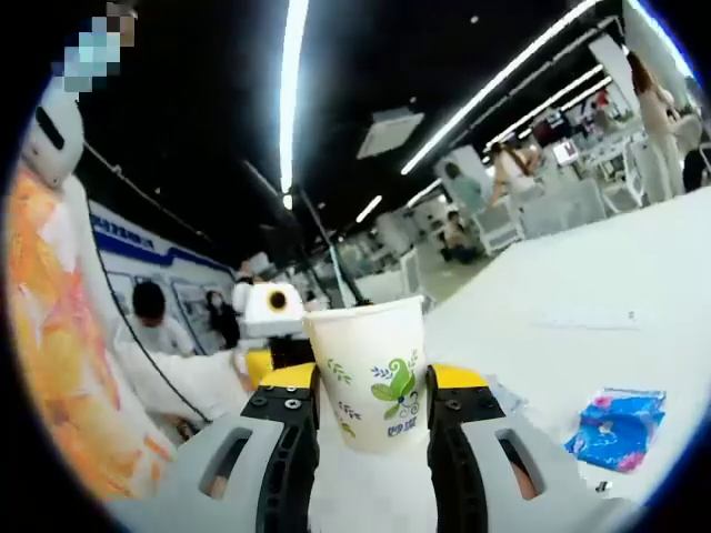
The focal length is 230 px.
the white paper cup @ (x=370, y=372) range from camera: 9.1 cm
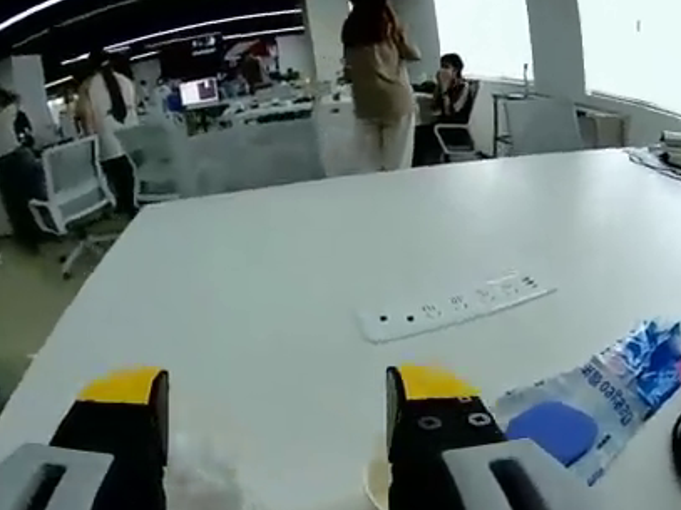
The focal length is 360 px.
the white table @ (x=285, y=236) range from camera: 64.5 cm
